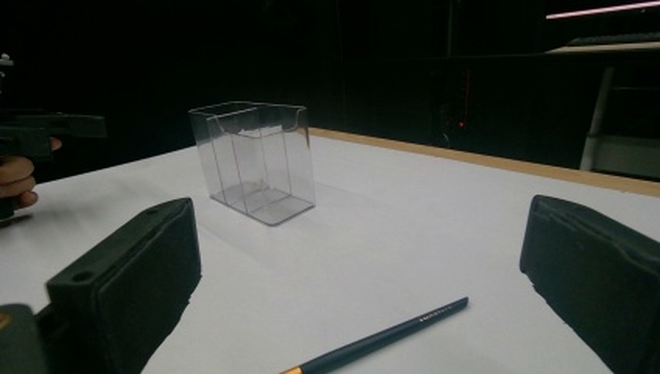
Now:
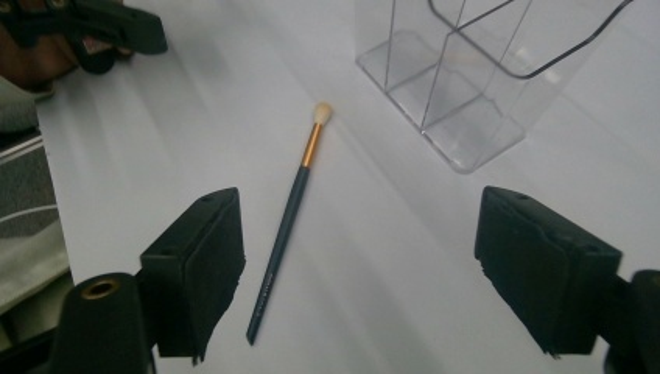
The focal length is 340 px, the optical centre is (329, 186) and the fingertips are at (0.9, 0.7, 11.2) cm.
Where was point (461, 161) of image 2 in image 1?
[271, 221]
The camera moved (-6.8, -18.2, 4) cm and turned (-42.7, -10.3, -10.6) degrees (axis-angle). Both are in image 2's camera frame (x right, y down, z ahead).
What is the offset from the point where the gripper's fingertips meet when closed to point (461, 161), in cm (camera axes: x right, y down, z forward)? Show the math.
In image 1: (271, 221)
Lens distortion: small
With the camera's turn undone = (271, 221) rotated by (42.7, 10.3, 10.6) degrees = (351, -75)
Parallax in y = -75 - 161 = -236 px
Pixels from centre = -75 - 186 = -261 px
Depth = (focal length × move down - pixels from centre × move ahead) / parallax = (340 × (-18.2) - (-261) × 4) / (-236) = (-6188 - (-1044)) / (-236) = -5144 / (-236) = 21.8 cm
Right of the camera = (x - centre x) × depth / focal length = (461 - 329) × 21.8 / 340 = 8.5 cm
Down from the camera = (y - centre y) × depth / focal length = (161 - 186) × 21.8 / 340 = -1.6 cm
Offset = (right, down, depth) - fingertips = (8.5, -1.6, 21.8) - (0.9, 0.7, 11.2) = (7.6, -2.3, 10.6) cm
Between the fingers? no
